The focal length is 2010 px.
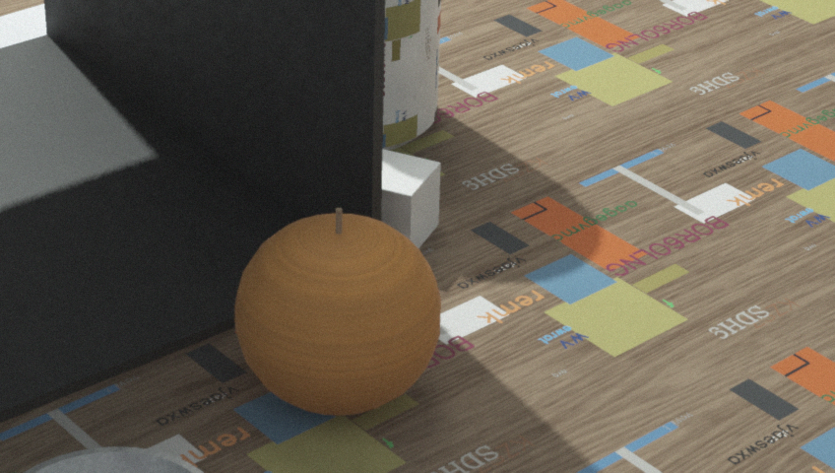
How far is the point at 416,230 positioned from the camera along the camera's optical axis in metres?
0.89

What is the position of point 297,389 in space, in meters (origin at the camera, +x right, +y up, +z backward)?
(-0.045, -0.058, -0.757)

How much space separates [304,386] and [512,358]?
0.11 m

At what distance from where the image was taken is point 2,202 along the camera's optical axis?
90.8cm

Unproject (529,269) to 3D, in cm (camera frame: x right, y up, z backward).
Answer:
(4.9, -1.4, -88.2)

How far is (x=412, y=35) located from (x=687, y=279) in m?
0.17

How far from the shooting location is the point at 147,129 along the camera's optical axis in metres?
0.97

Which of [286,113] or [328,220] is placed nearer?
[328,220]

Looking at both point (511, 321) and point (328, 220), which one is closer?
point (328, 220)

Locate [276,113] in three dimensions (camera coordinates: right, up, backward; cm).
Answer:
(-6.3, 5.5, -89.6)

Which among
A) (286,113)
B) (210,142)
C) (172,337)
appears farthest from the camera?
(210,142)

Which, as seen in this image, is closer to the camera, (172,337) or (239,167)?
(172,337)

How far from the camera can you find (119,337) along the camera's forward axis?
0.82 meters

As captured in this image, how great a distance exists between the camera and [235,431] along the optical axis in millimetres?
778

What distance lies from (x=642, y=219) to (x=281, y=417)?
8.71 inches

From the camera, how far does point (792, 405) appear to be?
801mm

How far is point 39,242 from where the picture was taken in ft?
2.89

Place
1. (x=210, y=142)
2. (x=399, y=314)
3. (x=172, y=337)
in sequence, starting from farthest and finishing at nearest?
(x=210, y=142)
(x=172, y=337)
(x=399, y=314)

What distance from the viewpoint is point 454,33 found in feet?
3.55

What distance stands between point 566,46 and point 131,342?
0.35 metres

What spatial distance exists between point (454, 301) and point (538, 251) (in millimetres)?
56

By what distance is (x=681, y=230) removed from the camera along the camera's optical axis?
91.4cm

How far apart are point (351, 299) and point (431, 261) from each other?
14.6 cm
